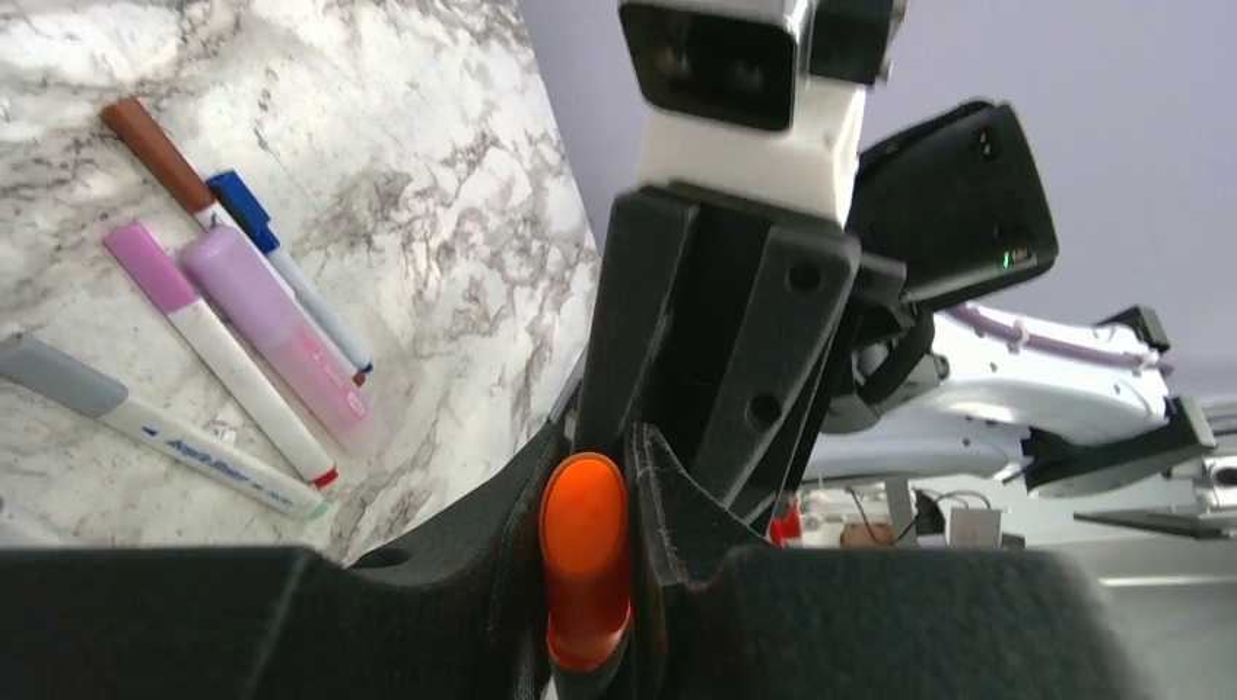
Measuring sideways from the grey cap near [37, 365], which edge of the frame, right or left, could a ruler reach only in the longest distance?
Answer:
right
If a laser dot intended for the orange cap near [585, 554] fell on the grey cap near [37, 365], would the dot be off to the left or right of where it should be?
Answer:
left
